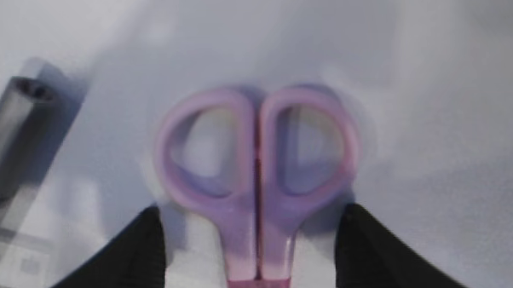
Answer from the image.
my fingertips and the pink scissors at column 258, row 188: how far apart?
About 12 millimetres
